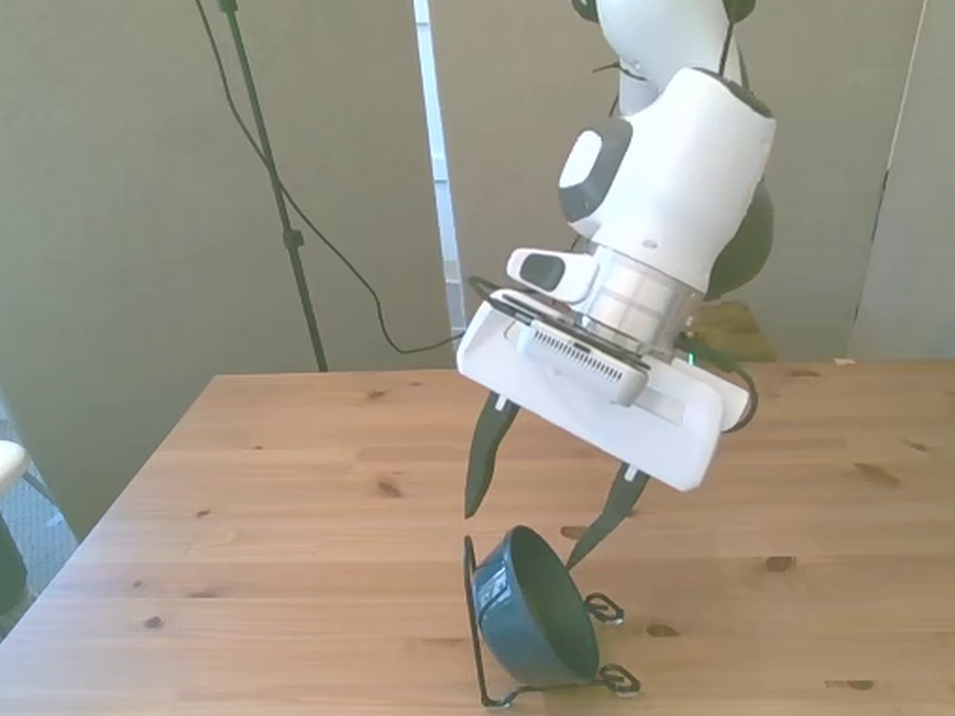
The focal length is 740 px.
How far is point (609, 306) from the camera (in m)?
0.48
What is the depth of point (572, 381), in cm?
51.7
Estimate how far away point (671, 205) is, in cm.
46.5
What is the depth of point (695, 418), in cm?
49.2
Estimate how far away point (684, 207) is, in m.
0.46
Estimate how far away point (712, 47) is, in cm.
63.7
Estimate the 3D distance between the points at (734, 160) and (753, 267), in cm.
13.8
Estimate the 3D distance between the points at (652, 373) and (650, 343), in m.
0.02
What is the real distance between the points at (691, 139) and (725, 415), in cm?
17.5
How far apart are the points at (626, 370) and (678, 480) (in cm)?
8.3
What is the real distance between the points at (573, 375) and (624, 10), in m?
0.35
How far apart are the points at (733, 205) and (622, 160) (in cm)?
8.6
